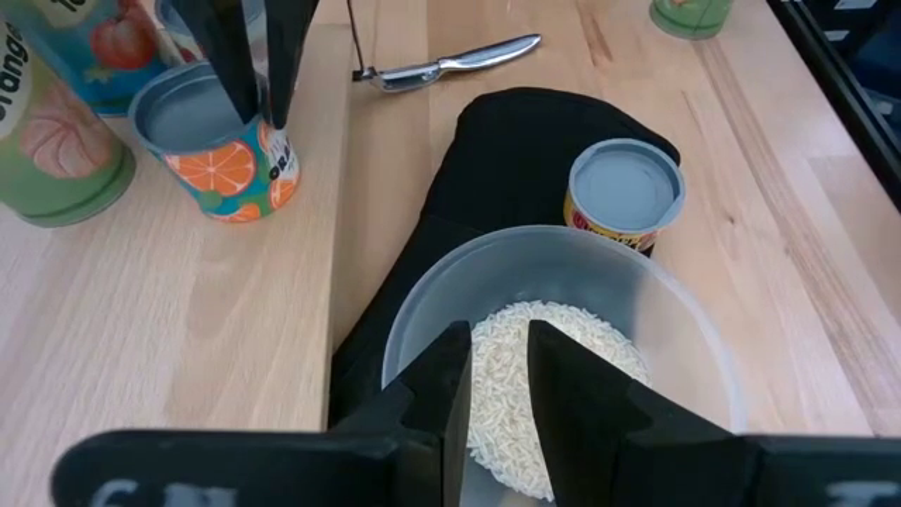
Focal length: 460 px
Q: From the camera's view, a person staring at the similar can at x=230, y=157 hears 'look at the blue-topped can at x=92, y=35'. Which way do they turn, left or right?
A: left
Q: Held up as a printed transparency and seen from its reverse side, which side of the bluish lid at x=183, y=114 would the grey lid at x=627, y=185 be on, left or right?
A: left
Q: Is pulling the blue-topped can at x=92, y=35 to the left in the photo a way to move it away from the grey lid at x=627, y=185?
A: yes
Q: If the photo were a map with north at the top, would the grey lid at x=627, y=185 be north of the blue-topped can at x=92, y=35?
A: no
